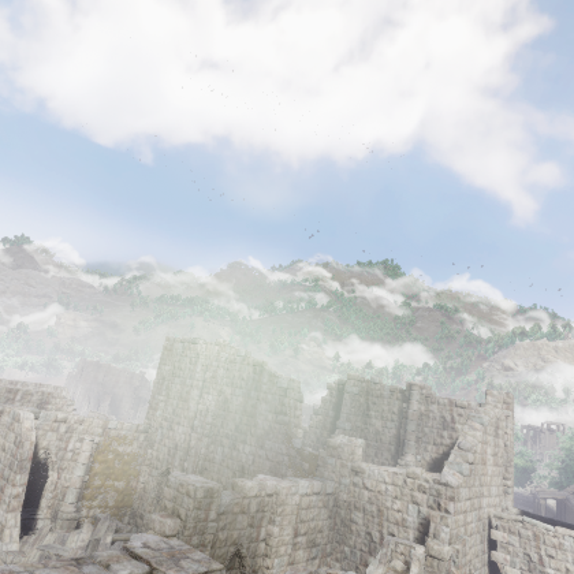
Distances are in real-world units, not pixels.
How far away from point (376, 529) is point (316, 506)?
293cm

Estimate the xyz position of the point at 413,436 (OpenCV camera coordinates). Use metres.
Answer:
(7.90, 9.40, 29.91)

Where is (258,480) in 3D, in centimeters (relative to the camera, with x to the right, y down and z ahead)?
(-117, 734, 1784)

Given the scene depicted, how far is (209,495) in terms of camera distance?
1465cm

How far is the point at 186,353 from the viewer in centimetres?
3116

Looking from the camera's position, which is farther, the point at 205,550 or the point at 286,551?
the point at 286,551

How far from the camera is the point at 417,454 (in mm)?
29689

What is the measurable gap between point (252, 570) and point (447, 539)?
25.0 feet

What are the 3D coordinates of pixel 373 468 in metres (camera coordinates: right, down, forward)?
(3.90, 8.28, 21.79)

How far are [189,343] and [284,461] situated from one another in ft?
35.8

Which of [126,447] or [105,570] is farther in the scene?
[126,447]

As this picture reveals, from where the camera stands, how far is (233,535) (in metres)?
16.0

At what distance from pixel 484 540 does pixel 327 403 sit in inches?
527

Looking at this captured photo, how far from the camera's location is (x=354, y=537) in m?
21.4

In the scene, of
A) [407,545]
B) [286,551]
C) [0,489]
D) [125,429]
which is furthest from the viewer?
[125,429]

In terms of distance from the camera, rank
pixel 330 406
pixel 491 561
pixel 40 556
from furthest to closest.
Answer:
pixel 330 406 > pixel 491 561 > pixel 40 556

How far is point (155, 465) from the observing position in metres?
29.7

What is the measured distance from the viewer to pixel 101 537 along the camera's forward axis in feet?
68.5

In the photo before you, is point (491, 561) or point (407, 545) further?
point (491, 561)

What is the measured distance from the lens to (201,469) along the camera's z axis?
27.0 m

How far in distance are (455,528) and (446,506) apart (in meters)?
0.80

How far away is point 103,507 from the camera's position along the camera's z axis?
90.4 feet

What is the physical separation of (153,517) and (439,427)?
68.2ft
